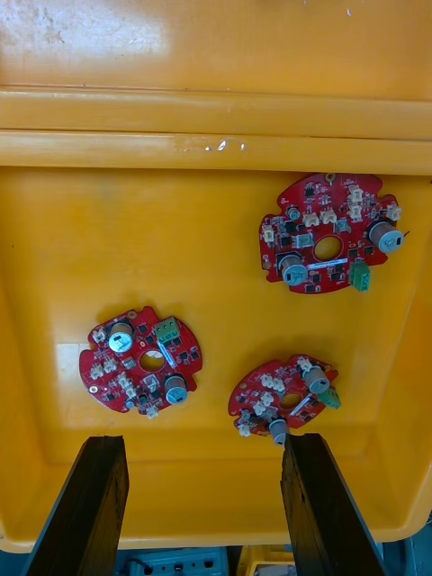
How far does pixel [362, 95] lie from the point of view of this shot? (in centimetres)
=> I'd estimate 20.7 cm.
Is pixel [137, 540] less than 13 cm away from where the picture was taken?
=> No
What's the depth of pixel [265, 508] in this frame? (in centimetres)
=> Roughly 29.4 cm.
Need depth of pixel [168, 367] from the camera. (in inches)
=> Pixel [168, 367] sits about 10.9 in away.
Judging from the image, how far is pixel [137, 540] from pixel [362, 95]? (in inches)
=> Close to 14.0 in.
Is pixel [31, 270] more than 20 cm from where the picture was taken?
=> Yes
